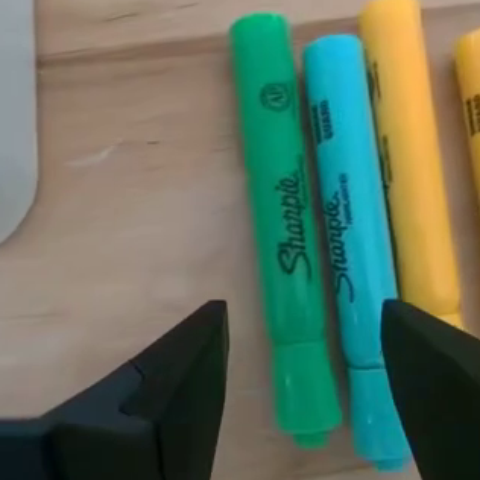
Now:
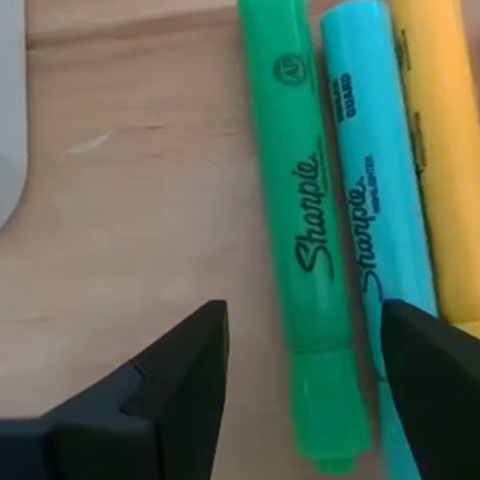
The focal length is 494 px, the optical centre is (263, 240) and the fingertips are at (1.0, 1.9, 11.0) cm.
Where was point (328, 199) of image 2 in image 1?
[308, 211]
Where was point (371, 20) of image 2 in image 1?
[347, 54]
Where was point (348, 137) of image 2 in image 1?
[325, 157]
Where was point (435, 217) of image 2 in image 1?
[399, 227]
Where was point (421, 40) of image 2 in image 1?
[390, 72]
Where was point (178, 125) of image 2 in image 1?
[174, 141]
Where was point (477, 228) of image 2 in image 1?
[435, 237]
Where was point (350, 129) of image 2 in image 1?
[327, 150]
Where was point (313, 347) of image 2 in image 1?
[292, 339]
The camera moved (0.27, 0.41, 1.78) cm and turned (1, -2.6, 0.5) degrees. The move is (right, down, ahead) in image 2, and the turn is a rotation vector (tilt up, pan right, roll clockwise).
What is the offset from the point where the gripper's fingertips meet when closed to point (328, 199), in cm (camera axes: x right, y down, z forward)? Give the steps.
In image 1: (308, 211)
Lens distortion: small
Without the rotation = (308, 211) rotated by (-1, 2.6, -0.5) degrees = (330, 219)
Shift in y = 219 - 199 = 20 px
Pixels from centre = 219 - 240 = -21 px
Depth = (focal length * move down - pixels from centre * move ahead) / shift = (494 * 0.41 - (-21) * 1.78) / 20 = (202.54 - (-37.38)) / 20 = 239.92 / 20 = 12.0 cm
Right of the camera = (x - centre x) * depth / focal length = (328 - 263) * 12.0 / 494 = 1.6 cm
Down from the camera = (y - centre y) * depth / focal length = (199 - 240) * 12.0 / 494 = -1.0 cm
From the fingertips = (right, down, depth) - fingertips = (1.6, -1.0, 12.0) - (1.0, 1.9, 11.0) = (0.6, -2.9, 1.0) cm
Between the fingers? no
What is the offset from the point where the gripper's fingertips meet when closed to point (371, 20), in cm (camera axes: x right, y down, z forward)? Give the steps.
In image 1: (347, 54)
Lens distortion: small
Without the rotation = (347, 54) rotated by (-1, 2.6, -0.5) degrees = (368, 61)
Shift in y = 61 - 20 = 41 px
Pixels from centre = 61 - 240 = -179 px
Depth = (focal length * move down - pixels from centre * move ahead) / shift = (494 * 0.41 - (-179) * 1.78) / 41 = (202.54 - (-318.62)) / 41 = 521.16 / 41 = 12.7 cm
Right of the camera = (x - centre x) * depth / focal length = (371 - 263) * 12.7 / 494 = 2.8 cm
Down from the camera = (y - centre y) * depth / focal length = (20 - 240) * 12.7 / 494 = -5.7 cm
From the fingertips = (right, down, depth) - fingertips = (2.8, -5.7, 12.7) - (1.0, 1.9, 11.0) = (1.8, -7.6, 1.7) cm
Between the fingers? no
